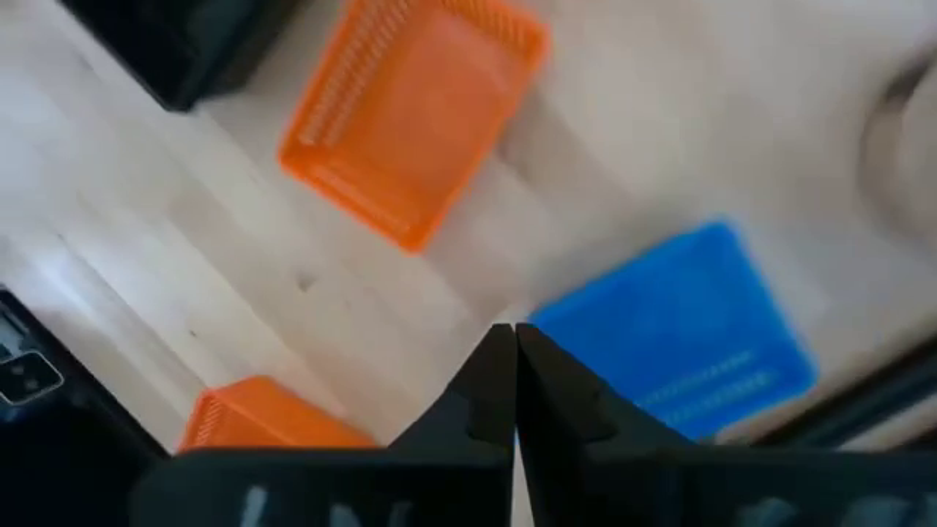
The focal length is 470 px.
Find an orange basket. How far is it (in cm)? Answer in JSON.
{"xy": [420, 81], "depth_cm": 32.3}
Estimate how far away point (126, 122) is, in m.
0.392
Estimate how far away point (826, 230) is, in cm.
29.9
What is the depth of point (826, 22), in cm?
27.4
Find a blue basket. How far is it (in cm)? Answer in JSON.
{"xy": [671, 327], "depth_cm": 33.0}
